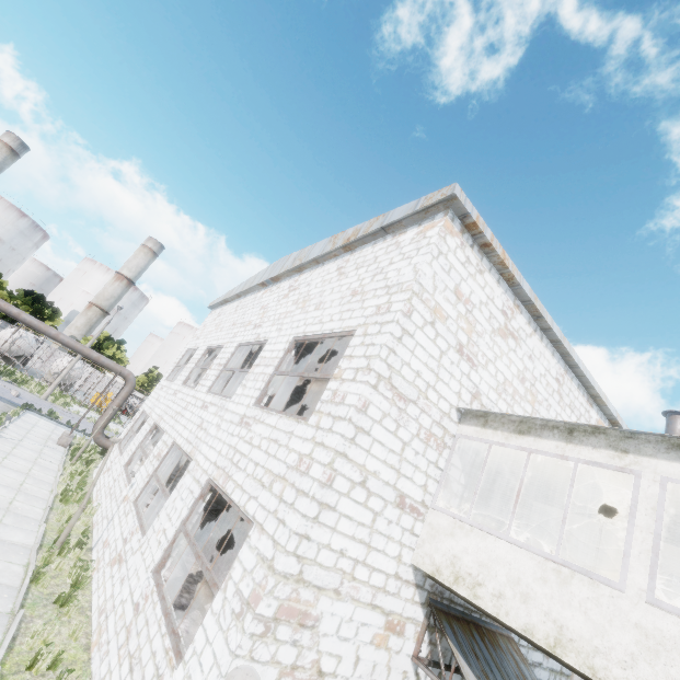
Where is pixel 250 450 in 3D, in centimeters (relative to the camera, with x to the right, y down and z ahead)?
(-191, 235, 750)

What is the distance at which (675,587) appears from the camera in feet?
43.5

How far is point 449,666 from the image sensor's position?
6.72 m

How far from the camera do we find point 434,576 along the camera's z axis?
5.91 meters

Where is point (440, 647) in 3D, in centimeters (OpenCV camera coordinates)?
(193, 585, 670)

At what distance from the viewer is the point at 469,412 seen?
7318 mm

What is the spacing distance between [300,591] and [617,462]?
4922 millimetres

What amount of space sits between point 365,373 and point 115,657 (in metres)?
6.96

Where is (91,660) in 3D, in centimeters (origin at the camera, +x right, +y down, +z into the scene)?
(-496, 640, 705)

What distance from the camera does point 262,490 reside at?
20.6 feet

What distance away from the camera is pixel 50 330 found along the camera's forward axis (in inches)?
799

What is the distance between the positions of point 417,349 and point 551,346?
17.7 feet

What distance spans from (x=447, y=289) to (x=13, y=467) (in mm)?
17756

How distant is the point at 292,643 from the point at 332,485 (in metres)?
2.15

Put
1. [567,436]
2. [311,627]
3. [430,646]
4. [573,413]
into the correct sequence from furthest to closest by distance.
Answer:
[573,413] → [430,646] → [567,436] → [311,627]

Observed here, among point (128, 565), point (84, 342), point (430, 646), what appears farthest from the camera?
point (84, 342)

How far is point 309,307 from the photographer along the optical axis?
10091 mm

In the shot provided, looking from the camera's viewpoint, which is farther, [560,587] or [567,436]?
[567,436]

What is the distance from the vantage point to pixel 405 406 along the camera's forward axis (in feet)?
21.2

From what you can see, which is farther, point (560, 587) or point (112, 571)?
point (112, 571)

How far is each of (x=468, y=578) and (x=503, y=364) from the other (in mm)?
4658

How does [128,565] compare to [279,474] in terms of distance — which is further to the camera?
[128,565]

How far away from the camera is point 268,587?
4.82m
